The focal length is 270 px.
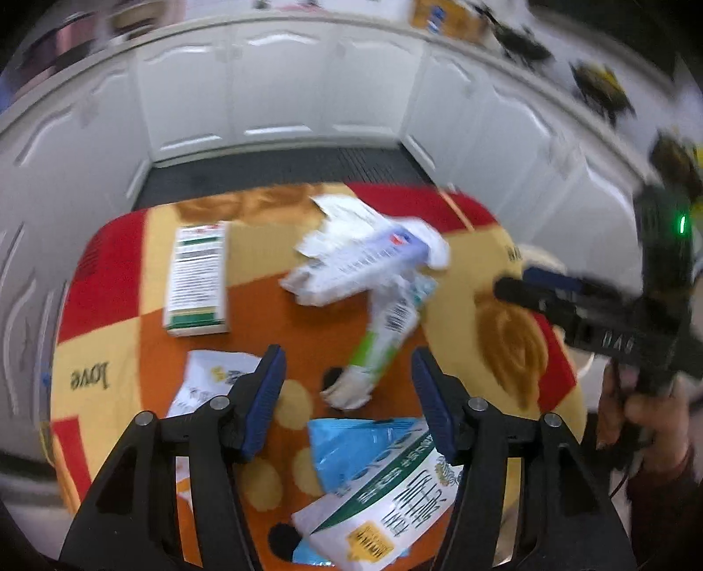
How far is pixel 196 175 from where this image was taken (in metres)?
1.073

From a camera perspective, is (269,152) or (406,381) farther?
(269,152)

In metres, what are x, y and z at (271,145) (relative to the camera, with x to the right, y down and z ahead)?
(-0.394, -0.738, 1.230)

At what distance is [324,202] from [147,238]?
0.208 meters

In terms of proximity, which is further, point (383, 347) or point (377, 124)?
point (377, 124)

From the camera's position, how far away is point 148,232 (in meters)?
0.246

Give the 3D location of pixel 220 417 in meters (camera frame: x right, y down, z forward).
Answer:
(-0.038, 0.039, 0.068)

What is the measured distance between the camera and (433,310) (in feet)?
0.814

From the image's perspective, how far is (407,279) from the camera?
223 millimetres

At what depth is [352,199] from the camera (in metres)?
0.276

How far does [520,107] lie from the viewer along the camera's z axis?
0.611 meters

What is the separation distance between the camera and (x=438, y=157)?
1127 mm

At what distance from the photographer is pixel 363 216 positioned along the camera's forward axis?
0.273 m

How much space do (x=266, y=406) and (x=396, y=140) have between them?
1.619 m

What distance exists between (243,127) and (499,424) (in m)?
1.430

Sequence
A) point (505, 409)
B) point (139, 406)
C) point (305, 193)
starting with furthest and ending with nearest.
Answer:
point (305, 193), point (505, 409), point (139, 406)

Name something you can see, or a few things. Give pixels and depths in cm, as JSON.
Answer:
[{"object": "green-white box", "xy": [198, 281], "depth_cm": 19.5}, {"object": "blue-white packet", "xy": [344, 448], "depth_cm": 14.8}, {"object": "green-white wrapper", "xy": [378, 347], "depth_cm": 15.5}]

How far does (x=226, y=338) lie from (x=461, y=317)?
0.215 m
